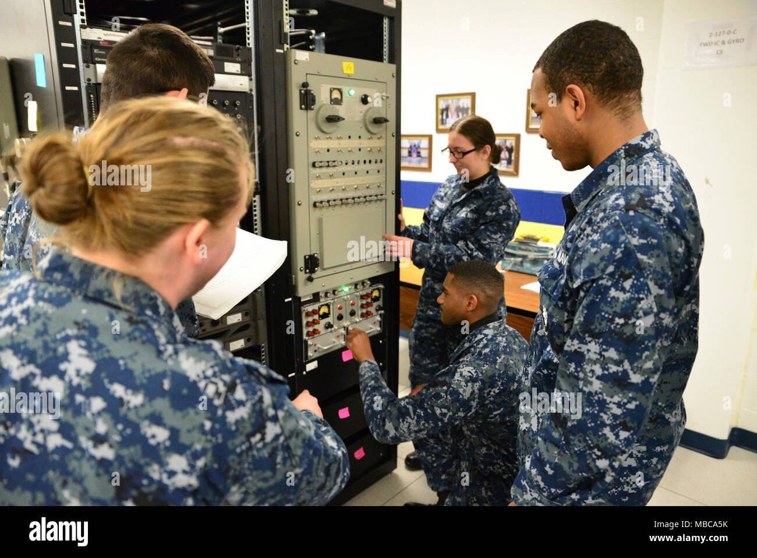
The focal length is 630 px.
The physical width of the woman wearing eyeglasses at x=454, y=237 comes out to 0.47 meters.
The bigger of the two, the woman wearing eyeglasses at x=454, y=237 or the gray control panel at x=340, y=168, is the woman wearing eyeglasses.
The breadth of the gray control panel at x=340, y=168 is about 0.41 meters.
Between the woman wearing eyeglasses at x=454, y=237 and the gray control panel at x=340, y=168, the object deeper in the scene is the woman wearing eyeglasses.
